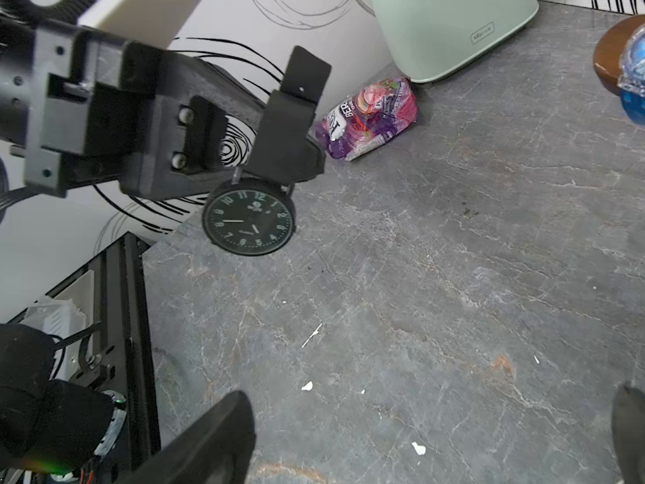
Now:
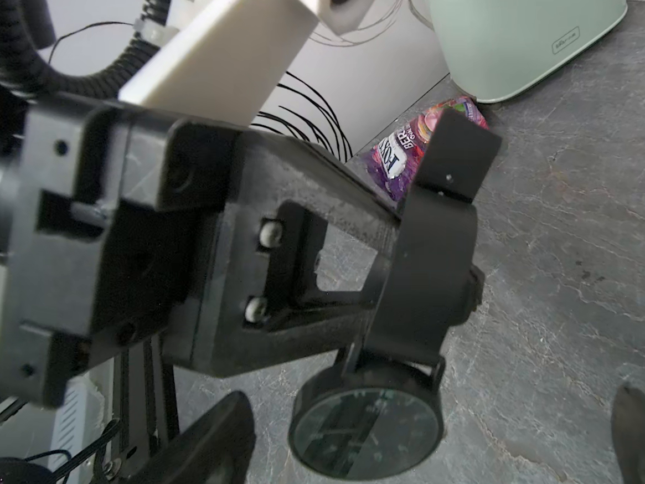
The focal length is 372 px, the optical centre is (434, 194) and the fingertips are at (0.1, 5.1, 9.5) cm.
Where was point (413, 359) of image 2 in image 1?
[276, 182]
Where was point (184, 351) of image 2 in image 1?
[133, 183]
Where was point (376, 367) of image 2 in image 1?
[253, 182]
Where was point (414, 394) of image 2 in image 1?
[276, 197]
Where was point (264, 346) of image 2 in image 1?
[185, 183]
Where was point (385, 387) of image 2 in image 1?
[258, 190]
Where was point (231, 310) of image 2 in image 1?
[162, 159]
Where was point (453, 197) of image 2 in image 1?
[302, 99]
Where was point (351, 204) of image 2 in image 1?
[237, 100]
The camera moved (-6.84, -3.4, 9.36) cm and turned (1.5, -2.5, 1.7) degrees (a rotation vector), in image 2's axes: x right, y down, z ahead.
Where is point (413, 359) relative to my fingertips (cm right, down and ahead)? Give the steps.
In image 1: (276, 182)
Lens distortion: small, but non-square pixels can throw off triangulation
Estimated depth: about 9.5 cm
Right of the camera: about -0.5 cm
Down from the camera: about 3.9 cm
From the fingertips = (right, down, depth) - fingertips = (-0.5, 3.9, 9.5) - (0.1, 5.1, 9.5) = (-0.6, -1.2, 0.0) cm
Would closing now pinch that exact spot? maybe
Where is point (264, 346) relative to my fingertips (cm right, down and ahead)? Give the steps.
In image 1: (185, 183)
Lens distortion: small, but non-square pixels can throw off triangulation
Estimated depth: about 10.7 cm
Right of the camera: about -4.9 cm
Down from the camera: about 4.1 cm
From the fingertips = (right, down, depth) - fingertips = (-4.9, 4.1, 10.7) - (0.1, 5.1, 9.5) = (-5.0, -1.0, 1.2) cm
Would closing now pinch that exact spot? maybe
